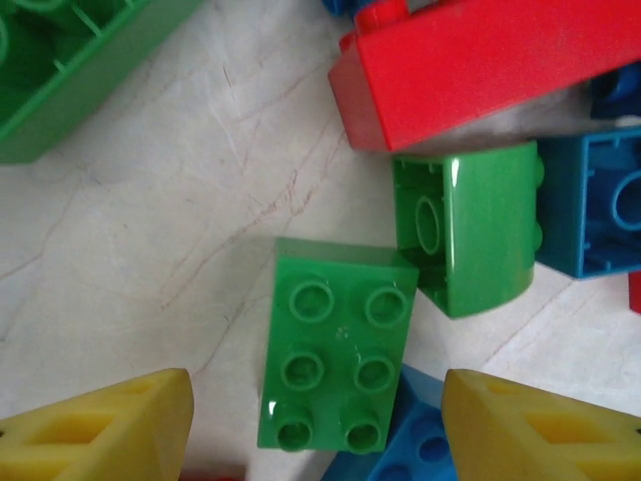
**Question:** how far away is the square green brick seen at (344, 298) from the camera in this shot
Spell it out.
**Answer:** eighty-six millimetres

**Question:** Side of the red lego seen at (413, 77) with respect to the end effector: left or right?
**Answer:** right

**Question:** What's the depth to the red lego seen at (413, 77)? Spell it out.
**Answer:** sixty-five millimetres

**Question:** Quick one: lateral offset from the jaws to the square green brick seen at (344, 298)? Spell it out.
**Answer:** right by six millimetres

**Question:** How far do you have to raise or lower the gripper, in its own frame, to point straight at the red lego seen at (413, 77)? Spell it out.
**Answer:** up by sixty-eight millimetres

